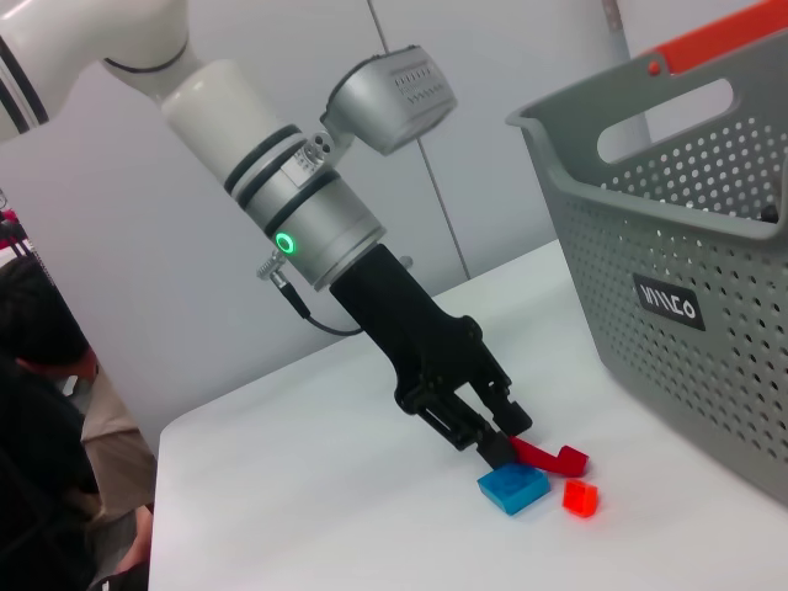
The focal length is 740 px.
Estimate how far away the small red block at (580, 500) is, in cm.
41.4
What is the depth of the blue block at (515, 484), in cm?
45.7
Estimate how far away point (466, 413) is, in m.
0.456
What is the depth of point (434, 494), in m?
0.492
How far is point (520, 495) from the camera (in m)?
0.444
